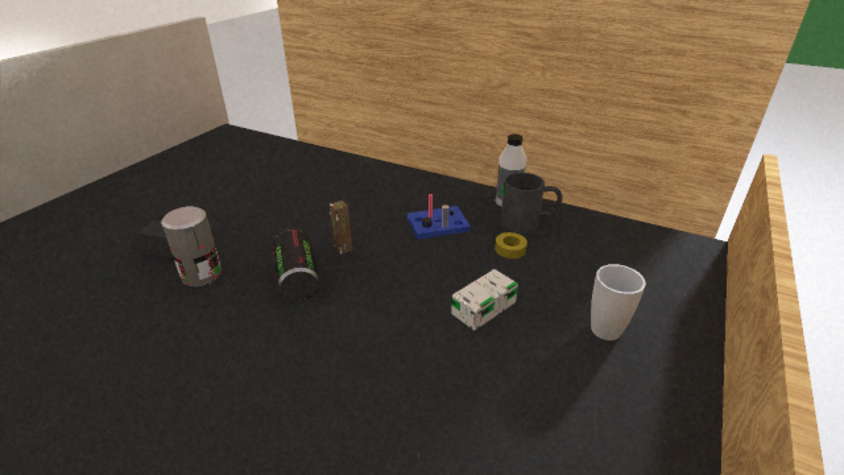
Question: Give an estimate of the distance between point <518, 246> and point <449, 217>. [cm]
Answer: about 16.4 centimeters

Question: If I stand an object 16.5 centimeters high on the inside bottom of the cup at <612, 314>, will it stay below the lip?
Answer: no

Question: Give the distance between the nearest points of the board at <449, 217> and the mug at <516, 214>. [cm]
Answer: about 6.8 centimeters

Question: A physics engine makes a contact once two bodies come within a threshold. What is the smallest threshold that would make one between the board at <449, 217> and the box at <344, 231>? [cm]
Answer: about 12.6 centimeters

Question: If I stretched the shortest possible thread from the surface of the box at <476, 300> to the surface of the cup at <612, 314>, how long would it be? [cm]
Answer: about 11.2 centimeters

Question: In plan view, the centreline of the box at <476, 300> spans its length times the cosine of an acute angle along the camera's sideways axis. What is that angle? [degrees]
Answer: about 41 deg

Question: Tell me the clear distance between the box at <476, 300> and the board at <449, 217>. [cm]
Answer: about 17.2 centimeters

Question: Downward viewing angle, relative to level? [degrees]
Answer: about 34 deg

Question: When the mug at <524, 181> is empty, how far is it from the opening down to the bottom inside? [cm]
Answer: about 8.8 centimeters

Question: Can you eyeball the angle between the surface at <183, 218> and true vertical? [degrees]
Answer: about 89 deg

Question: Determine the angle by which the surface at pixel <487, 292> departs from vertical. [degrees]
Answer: about 89 deg

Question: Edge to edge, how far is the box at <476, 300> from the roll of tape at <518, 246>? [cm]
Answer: about 9.1 centimeters

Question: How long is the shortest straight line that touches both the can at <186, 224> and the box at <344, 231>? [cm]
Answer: about 19.9 centimeters

